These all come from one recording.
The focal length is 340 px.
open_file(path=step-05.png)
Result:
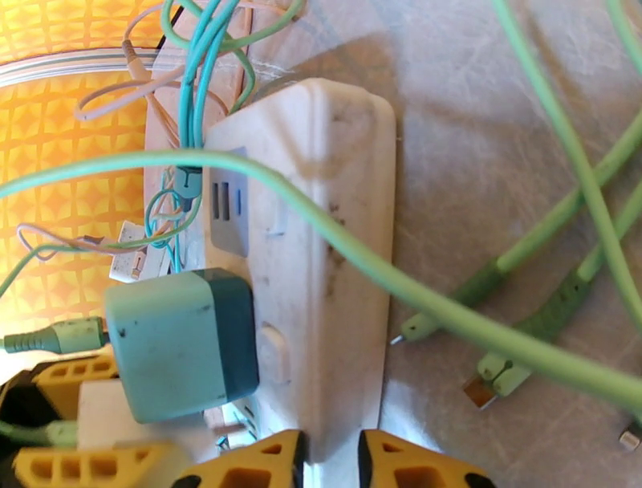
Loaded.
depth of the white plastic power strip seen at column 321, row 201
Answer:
about 7.1 cm
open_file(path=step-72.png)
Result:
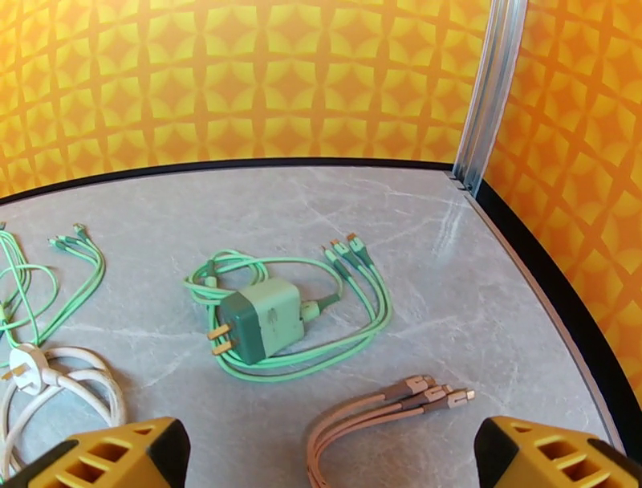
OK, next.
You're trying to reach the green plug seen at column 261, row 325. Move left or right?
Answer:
left
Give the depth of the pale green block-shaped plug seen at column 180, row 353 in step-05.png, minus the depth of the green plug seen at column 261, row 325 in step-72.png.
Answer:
-10.0 cm
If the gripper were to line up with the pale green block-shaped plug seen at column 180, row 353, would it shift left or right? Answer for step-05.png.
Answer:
left
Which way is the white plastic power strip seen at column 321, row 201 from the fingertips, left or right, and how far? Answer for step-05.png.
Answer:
0.5 cm to the left
